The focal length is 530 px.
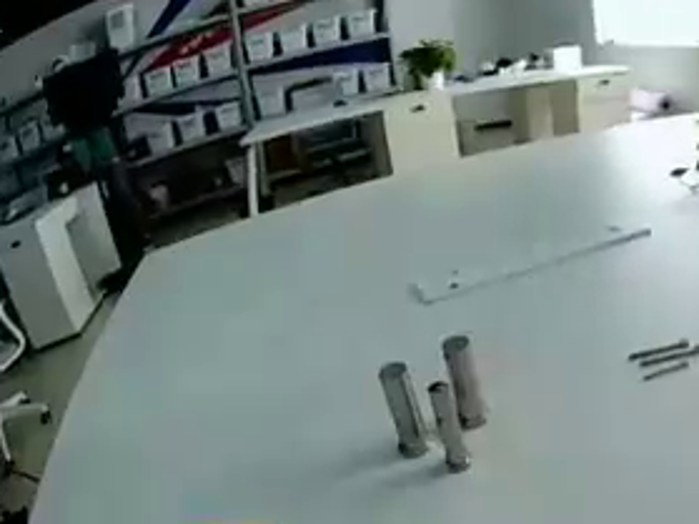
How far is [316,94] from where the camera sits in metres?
4.518

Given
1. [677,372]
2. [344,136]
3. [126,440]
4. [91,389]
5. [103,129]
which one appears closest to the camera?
[677,372]

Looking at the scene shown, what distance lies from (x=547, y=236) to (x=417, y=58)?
3.064 meters

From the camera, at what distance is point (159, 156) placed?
5139mm

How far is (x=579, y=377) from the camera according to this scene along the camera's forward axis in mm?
367

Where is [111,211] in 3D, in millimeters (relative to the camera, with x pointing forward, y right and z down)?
(3940, -1942, -410)

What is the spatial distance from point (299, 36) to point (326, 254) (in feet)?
15.876

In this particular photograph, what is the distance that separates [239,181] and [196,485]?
5.101 m

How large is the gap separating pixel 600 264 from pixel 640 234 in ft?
0.305

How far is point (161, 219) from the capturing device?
5.259 meters

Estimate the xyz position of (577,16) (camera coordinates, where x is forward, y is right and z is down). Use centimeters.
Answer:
(409.8, 185.8, -225.9)

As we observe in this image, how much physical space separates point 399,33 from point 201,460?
5.420 meters

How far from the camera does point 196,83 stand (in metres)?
5.062

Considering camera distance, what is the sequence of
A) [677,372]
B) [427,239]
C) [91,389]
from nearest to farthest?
[677,372] → [91,389] → [427,239]

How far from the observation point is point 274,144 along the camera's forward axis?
4.829 m

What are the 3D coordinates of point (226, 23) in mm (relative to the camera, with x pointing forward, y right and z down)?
(5068, -1440, -2397)

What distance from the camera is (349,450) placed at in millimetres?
373

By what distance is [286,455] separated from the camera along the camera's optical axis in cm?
38.8

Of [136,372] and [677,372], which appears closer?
[677,372]

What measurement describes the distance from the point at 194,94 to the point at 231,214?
1396mm

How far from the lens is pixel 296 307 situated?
63.1 cm

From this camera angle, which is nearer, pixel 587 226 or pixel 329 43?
pixel 587 226

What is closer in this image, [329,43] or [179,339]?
[179,339]
